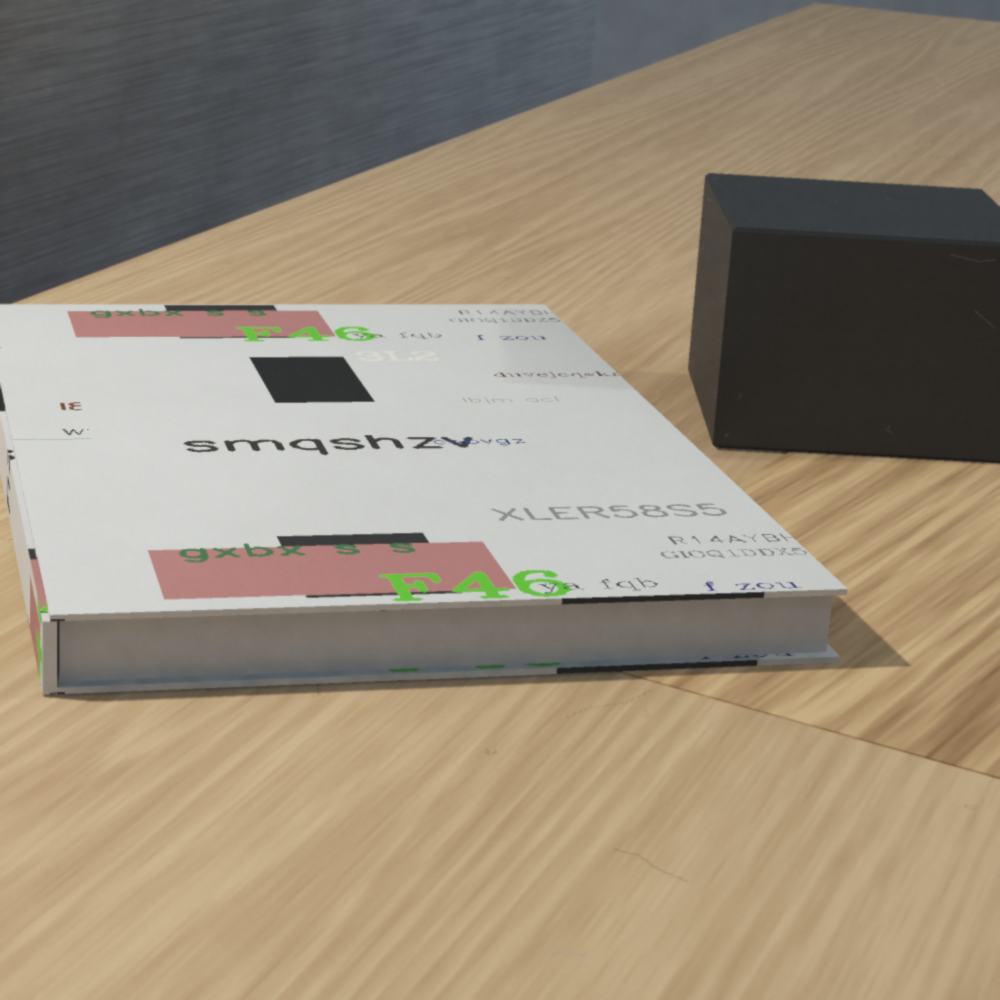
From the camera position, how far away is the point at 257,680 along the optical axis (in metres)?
0.355

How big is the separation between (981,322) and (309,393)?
0.431ft

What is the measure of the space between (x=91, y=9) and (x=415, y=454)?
0.425 m

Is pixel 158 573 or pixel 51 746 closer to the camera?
pixel 51 746

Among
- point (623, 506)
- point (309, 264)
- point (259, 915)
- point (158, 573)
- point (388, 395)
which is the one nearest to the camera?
point (259, 915)

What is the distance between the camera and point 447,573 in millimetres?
370

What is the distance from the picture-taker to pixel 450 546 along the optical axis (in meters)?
0.381

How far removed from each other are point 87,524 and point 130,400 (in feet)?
0.228

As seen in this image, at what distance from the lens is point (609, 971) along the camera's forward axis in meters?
0.283

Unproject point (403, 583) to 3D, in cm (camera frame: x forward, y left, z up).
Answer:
(36.4, 1.4, -1.2)

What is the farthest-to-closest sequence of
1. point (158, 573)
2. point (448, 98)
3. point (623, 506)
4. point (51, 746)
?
1. point (448, 98)
2. point (623, 506)
3. point (158, 573)
4. point (51, 746)

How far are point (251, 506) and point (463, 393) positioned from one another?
0.081 metres

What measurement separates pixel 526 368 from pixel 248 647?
0.473 ft

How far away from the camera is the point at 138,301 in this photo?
0.567m

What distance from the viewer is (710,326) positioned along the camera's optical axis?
1.629 feet

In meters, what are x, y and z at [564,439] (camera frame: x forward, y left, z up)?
(0.440, -0.012, 0.011)

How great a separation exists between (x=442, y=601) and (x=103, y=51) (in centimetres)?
50.2

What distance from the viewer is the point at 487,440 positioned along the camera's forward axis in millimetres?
436

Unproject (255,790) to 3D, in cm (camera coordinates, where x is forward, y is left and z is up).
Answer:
(32.3, 3.2, -3.8)

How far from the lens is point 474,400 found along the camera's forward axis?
18.13 inches

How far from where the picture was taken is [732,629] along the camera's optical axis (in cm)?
37.4

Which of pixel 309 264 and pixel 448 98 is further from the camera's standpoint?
pixel 448 98
